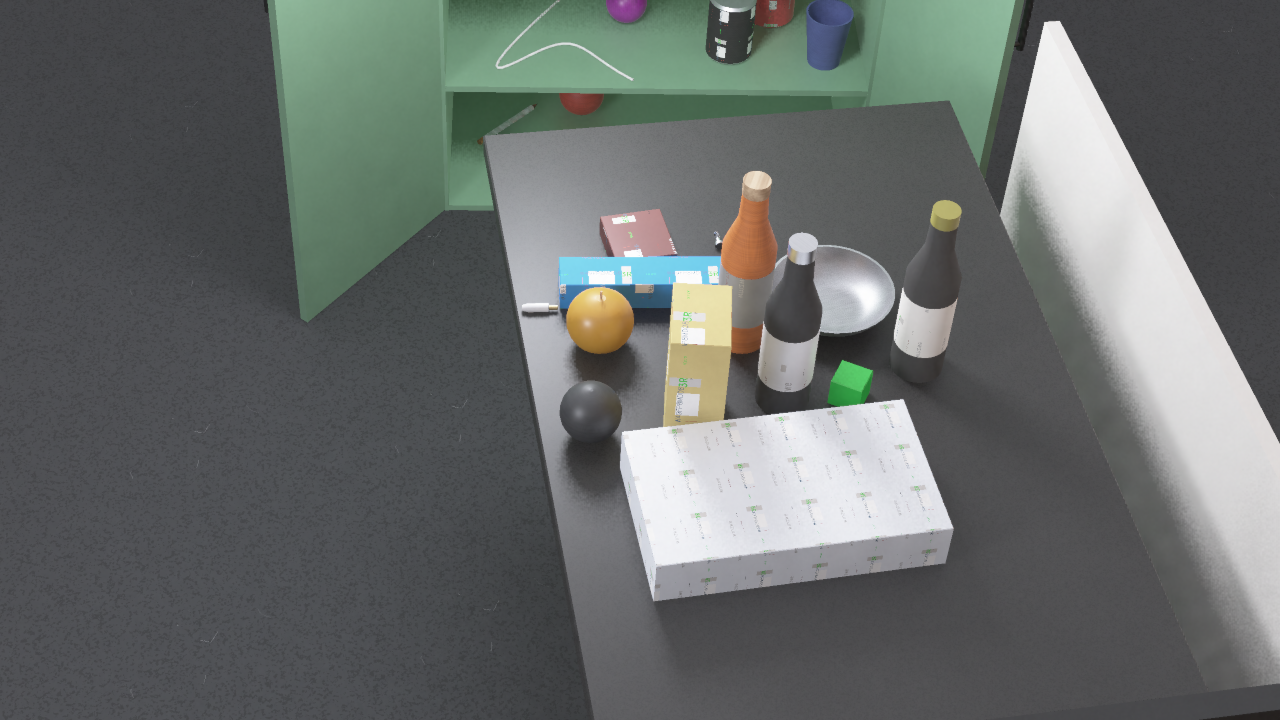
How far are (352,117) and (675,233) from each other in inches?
30.94

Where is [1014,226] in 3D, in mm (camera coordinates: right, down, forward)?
(506, -181, 2751)

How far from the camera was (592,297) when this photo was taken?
2.239 metres

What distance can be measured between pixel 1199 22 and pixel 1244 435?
1.908 metres

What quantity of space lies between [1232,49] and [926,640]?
211.9 cm

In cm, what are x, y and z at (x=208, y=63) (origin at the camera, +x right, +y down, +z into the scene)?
(-76.6, -52.6, 361.2)

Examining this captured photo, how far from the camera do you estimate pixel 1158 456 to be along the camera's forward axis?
234.1 cm

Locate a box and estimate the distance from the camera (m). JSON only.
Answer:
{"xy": [698, 354], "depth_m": 2.068}

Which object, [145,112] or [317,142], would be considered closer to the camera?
[317,142]

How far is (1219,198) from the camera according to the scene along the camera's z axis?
3480 millimetres

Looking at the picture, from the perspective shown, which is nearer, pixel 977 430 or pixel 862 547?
pixel 862 547

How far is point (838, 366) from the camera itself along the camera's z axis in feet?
7.474

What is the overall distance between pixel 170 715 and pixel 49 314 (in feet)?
2.602

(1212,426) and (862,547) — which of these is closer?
(862,547)

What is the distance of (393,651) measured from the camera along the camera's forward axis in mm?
2747

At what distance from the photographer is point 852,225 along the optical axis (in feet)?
8.018

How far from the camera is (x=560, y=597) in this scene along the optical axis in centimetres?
282.3

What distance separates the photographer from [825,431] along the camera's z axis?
83.91 inches
